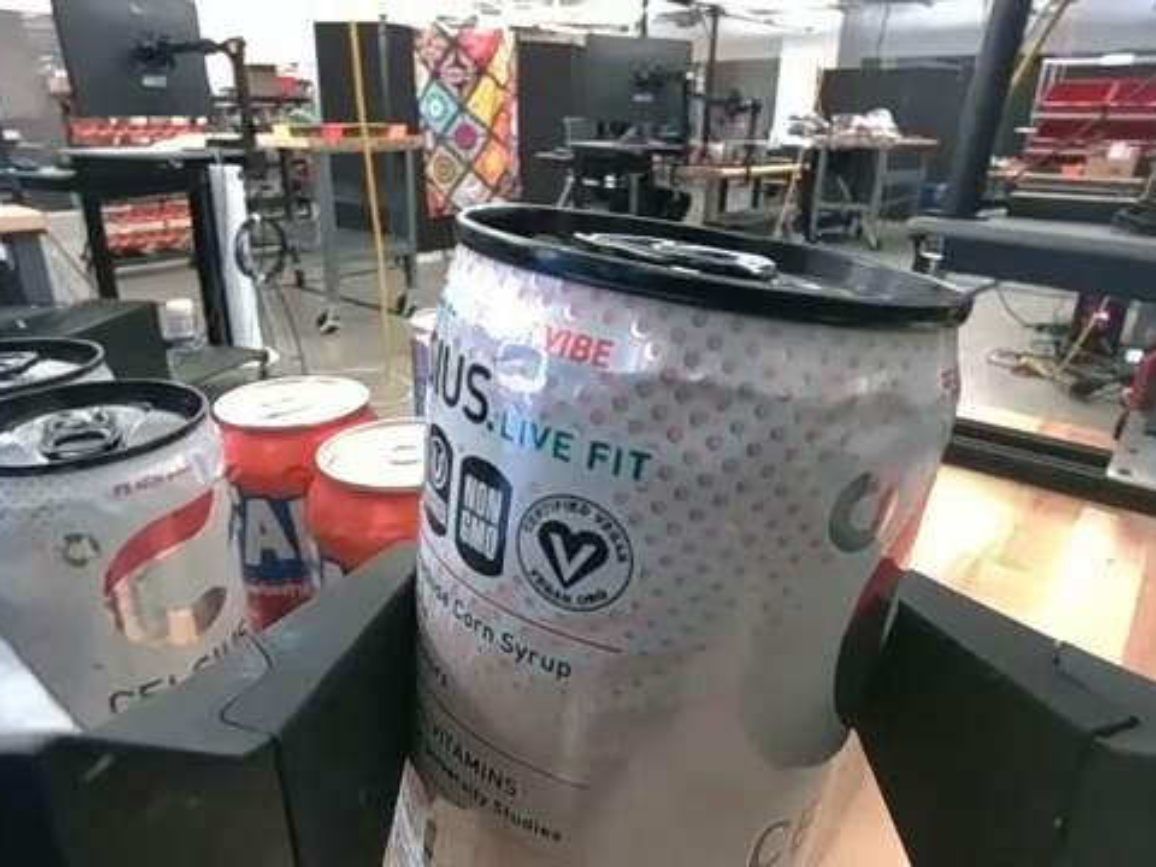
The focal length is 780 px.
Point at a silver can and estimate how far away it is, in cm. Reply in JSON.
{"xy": [673, 531], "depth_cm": 6.5}
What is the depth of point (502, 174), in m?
5.928
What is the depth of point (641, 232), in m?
0.100
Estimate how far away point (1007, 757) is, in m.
0.068
